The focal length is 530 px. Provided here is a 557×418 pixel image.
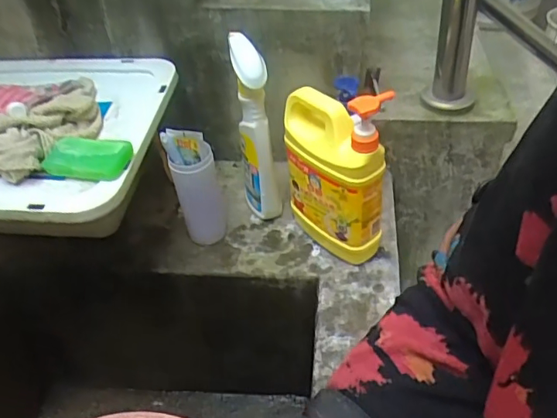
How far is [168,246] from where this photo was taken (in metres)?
0.80

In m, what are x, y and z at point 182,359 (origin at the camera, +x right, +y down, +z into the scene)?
(-0.163, 0.256, 0.909)

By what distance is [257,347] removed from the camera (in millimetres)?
860

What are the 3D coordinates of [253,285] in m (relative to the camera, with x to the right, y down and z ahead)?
(-0.036, 0.109, 0.763)

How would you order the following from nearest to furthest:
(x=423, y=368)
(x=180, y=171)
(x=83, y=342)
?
(x=423, y=368) < (x=180, y=171) < (x=83, y=342)

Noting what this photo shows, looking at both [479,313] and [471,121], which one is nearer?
[479,313]

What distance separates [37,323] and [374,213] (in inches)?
22.75

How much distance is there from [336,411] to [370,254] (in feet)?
1.46

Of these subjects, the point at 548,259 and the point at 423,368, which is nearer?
the point at 548,259

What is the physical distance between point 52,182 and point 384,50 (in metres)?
0.72

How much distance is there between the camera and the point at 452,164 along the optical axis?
2.913 ft

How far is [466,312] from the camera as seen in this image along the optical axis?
30.4 centimetres

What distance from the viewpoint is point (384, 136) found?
0.87 meters

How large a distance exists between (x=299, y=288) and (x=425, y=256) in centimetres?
36.3

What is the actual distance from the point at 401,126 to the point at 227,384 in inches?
20.94

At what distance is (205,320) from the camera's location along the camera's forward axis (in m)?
0.84

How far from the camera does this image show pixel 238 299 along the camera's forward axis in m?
0.79

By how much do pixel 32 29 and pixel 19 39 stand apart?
30mm

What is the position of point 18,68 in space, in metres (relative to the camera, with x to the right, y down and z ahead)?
(-0.395, -0.213, 0.811)

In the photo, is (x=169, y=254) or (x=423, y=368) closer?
(x=423, y=368)

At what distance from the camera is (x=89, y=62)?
80.8 centimetres

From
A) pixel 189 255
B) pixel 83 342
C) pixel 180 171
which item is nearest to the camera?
pixel 180 171

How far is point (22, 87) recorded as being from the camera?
2.619 feet
